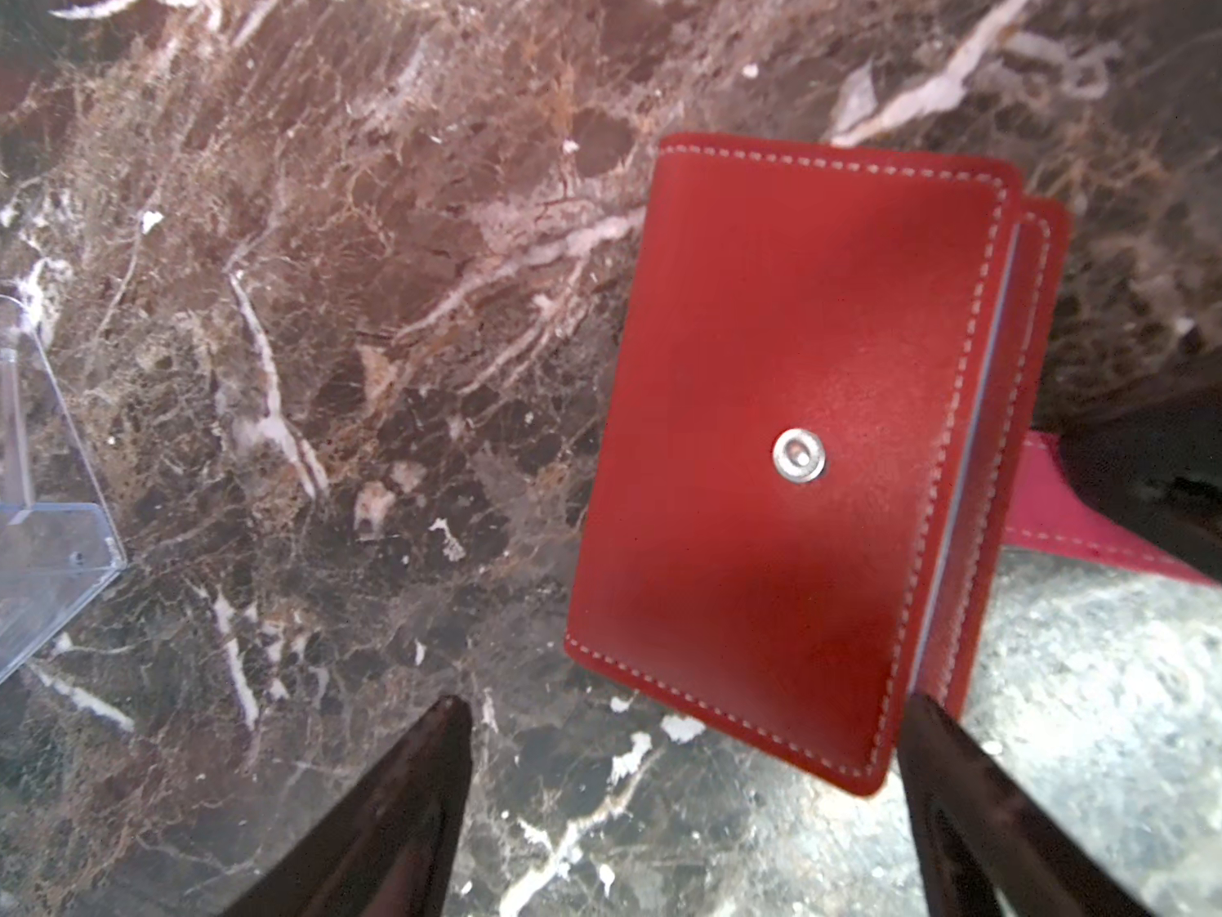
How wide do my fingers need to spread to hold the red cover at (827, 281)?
0.075m

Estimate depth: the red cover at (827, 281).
0.098m

